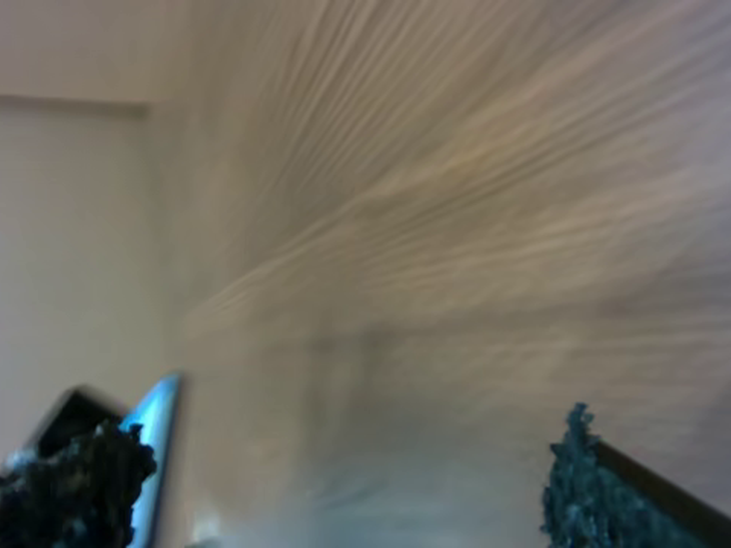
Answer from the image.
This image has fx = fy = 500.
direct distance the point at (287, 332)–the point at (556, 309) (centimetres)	26
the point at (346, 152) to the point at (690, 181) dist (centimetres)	19
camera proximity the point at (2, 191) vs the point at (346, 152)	point at (346, 152)
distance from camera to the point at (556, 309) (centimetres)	17
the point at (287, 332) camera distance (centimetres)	39
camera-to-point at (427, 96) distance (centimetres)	22
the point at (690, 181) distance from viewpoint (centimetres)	13
